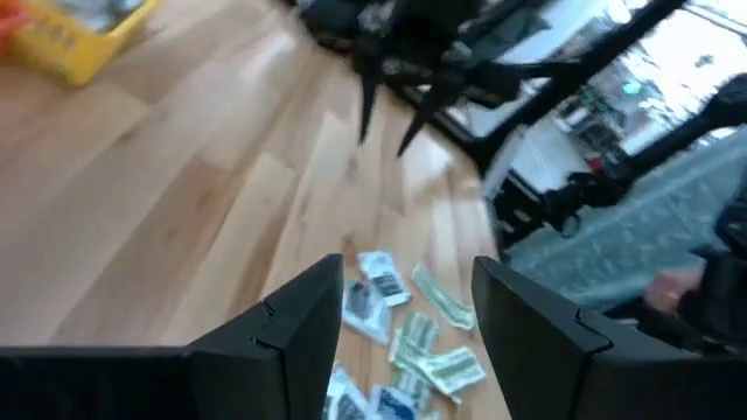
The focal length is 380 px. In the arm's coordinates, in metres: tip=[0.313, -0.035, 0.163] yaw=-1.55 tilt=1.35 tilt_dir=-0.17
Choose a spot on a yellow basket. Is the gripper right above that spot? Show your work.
Yellow basket: at (55, 46)
Where the gripper would land: below the picture
Gap right in the picture ≈ -0.178 m
Gap up in the picture ≈ 0.174 m
Picture right, in the arm's axes = (cos(yaw), sin(yaw)) = (cos(-1.55), sin(-1.55)) = (0.021, -1.000)
Picture up, in the arm's axes = (-sin(yaw), cos(yaw)) = (1.000, 0.021)
Move = gap right × picture right + gap up × picture up = -0.178 × (0.021, -1.000) + 0.174 × (1.000, 0.021) = (0.170, 0.182) m
Target = tip + move = (0.313, -0.035) + (0.170, 0.182) = (0.483, 0.147) m
Distance to move = √(0.170² + 0.182²) = 0.249 m
Lined up (within 0.02 m)? 0.249 ≥ 0.02, so no
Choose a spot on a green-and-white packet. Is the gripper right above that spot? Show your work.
Green-and-white packet: at (458, 313)
Where the gripper would land: below the picture
Gap right in the picture ≈ 0.219 m
Gap up in the picture ≈ 0.185 m
Picture right, in the arm's axes = (cos(yaw), sin(yaw)) = (cos(-1.55), sin(-1.55)) = (0.021, -1.000)
Picture up, in the arm's axes = (-sin(yaw), cos(yaw)) = (1.000, 0.021)
Move = gap right × picture right + gap up × picture up = 0.219 × (0.021, -1.000) + 0.185 × (1.000, 0.021) = (0.190, -0.215) m
Target = tip + move = (0.313, -0.035) + (0.190, -0.215) = (0.503, -0.250) m
Distance to move = √(0.190² + (-0.215)²) = 0.287 m
Lined up (within 0.02 m)? 0.287 ≥ 0.02, so no
